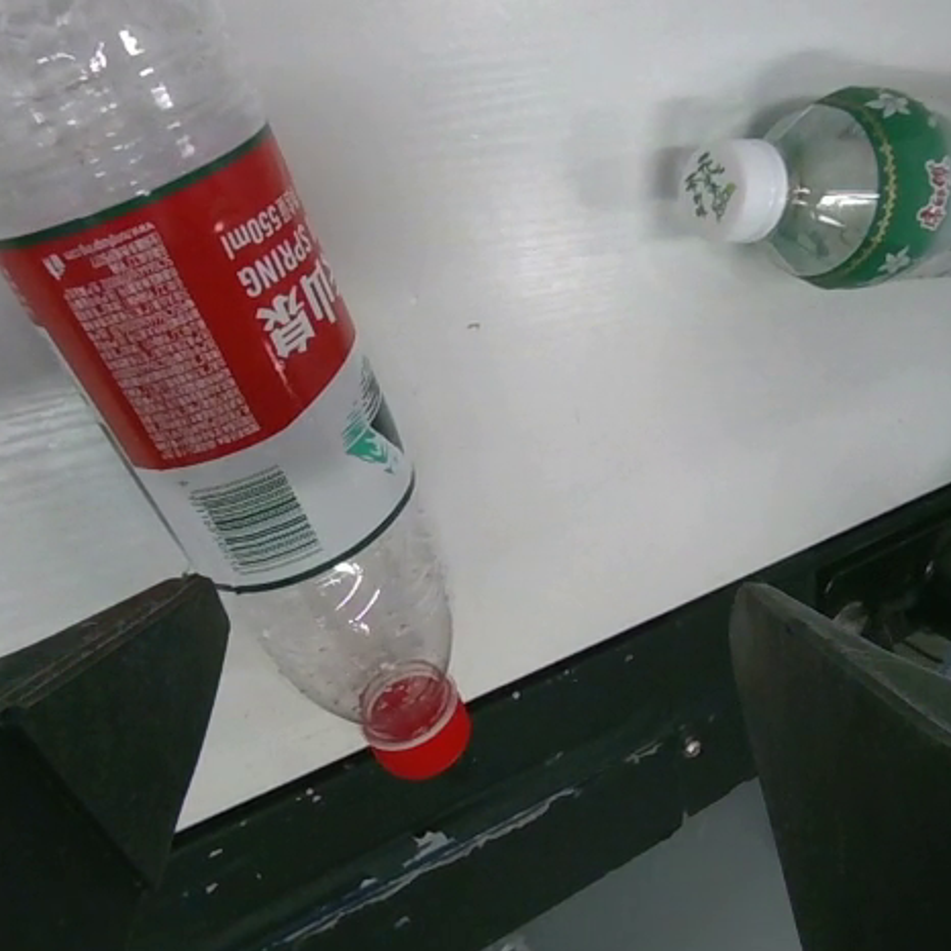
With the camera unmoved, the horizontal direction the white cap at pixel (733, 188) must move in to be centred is left.
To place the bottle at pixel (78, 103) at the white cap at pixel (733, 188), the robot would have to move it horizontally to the right in the image.
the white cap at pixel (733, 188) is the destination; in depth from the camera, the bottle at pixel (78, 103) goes farther
